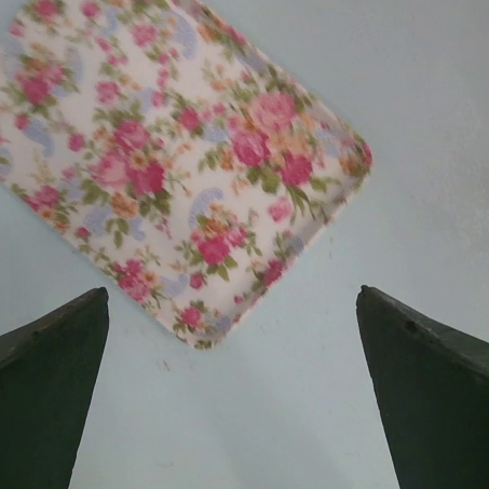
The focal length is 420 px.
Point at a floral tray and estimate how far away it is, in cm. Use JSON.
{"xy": [146, 131], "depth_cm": 34.3}
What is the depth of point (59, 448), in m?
0.112
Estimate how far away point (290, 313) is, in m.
0.348
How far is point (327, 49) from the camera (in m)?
0.318
